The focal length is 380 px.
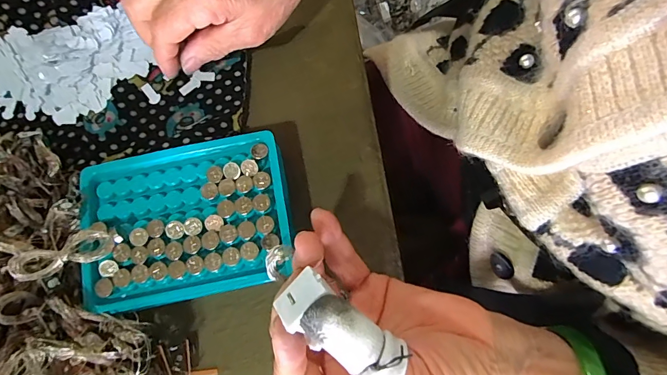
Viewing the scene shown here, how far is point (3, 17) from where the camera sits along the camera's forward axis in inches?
11.55

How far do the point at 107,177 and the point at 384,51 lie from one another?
0.300 meters

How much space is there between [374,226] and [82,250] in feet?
0.618

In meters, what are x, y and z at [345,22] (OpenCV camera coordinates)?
(0.009, -0.133, 0.310)

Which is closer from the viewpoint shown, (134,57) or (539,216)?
(539,216)

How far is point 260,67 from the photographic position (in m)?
0.299

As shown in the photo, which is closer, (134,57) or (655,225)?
(655,225)

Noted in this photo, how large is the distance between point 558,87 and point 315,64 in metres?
0.174

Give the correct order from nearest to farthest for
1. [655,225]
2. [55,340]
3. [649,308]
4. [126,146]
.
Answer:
[655,225] → [649,308] → [55,340] → [126,146]

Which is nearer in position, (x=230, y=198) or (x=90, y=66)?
(x=230, y=198)

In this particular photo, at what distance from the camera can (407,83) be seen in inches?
14.60

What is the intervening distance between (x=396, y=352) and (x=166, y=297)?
15.1 centimetres

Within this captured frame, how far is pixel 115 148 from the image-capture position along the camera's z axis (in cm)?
28.9

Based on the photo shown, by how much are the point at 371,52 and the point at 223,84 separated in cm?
19.9

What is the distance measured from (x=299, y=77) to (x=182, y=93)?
9.2 centimetres

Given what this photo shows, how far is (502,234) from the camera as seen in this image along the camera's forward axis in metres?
0.277

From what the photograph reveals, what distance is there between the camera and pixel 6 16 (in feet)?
0.963

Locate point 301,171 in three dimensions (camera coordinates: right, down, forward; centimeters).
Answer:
(-2.4, -1.1, 27.9)

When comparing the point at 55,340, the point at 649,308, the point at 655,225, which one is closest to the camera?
the point at 655,225

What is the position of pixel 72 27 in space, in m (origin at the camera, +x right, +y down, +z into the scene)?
(-0.207, -0.127, 0.303)

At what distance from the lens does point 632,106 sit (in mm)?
144

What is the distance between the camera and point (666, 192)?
0.150 metres

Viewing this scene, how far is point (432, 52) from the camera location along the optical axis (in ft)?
1.248
